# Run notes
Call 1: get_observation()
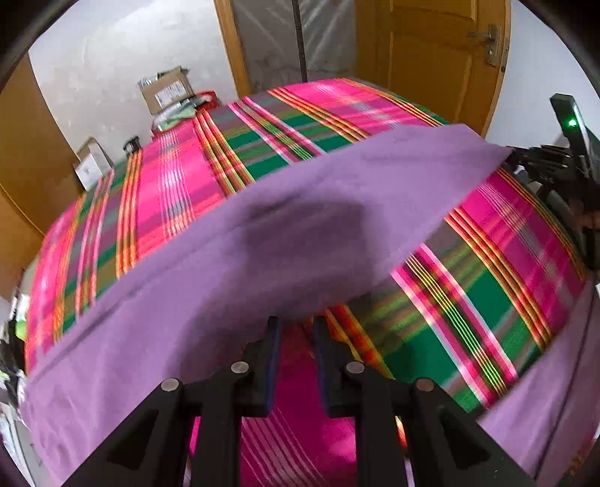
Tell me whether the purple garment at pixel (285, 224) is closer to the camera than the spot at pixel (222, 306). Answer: No
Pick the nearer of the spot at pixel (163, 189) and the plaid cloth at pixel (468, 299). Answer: plaid cloth at pixel (468, 299)
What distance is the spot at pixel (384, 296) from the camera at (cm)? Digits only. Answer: 13.5
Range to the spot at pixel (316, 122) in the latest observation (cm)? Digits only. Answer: 25.0
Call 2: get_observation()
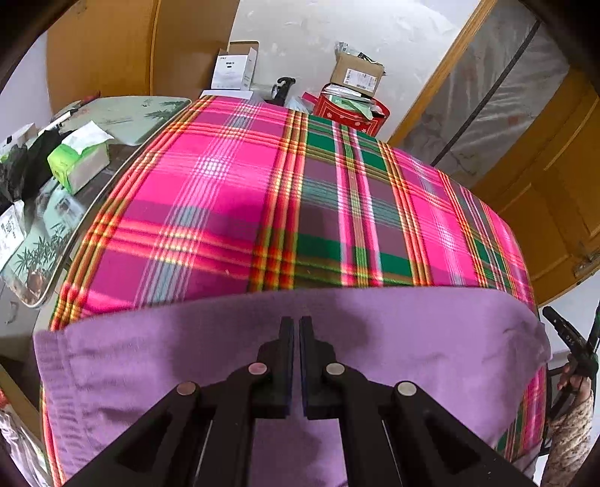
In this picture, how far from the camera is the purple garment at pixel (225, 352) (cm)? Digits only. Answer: 11.9
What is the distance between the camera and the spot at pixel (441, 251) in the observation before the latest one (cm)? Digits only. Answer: 14.5
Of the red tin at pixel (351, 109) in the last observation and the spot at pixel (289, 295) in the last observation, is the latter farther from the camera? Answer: No
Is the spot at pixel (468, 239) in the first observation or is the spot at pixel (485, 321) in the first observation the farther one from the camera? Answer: spot at pixel (468, 239) in the first observation
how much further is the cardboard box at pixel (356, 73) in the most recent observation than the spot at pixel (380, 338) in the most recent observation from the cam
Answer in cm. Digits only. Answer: 52.3
